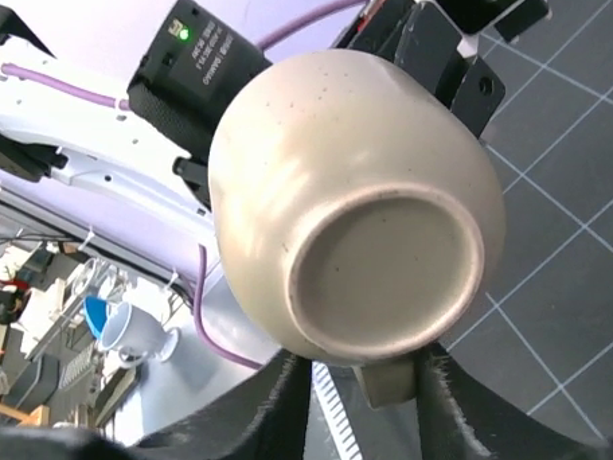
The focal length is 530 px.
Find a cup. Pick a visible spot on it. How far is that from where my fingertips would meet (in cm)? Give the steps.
Where the fingertips would meet: pixel (363, 341), depth ≈ 14.9 cm
Cup: pixel (133, 332), depth ≈ 83.4 cm
Ahead = object depth - fingertip depth = 83.4 - 14.9 = 68.5 cm
Right of the fingertips ≈ -37.8 cm
Down from the fingertips ≈ 6.9 cm
Distance = sqrt(ahead^2 + right^2 + down^2) = sqrt(68.5^2 + (-37.8)^2 + 6.9^2) = 78.5 cm
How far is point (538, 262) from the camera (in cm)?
49.5
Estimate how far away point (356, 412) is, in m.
0.56
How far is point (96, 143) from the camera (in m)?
0.36
